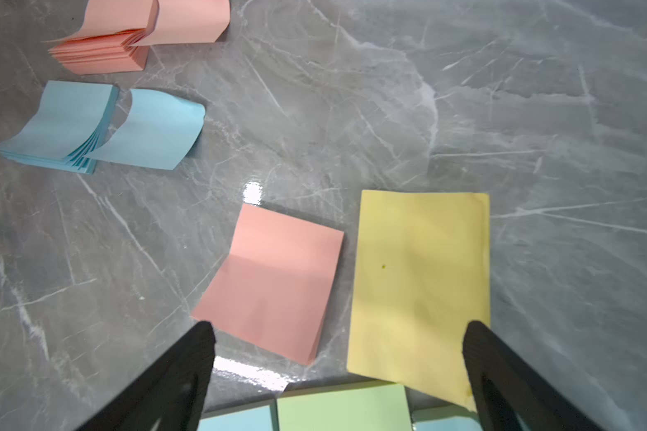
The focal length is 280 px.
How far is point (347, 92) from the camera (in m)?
0.213
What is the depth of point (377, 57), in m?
0.214
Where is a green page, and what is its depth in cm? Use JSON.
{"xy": [362, 406], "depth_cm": 15.9}
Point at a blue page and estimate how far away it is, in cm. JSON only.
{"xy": [156, 136], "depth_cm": 22.9}
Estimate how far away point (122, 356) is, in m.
0.201
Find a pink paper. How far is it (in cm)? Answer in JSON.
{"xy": [263, 301], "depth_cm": 17.6}
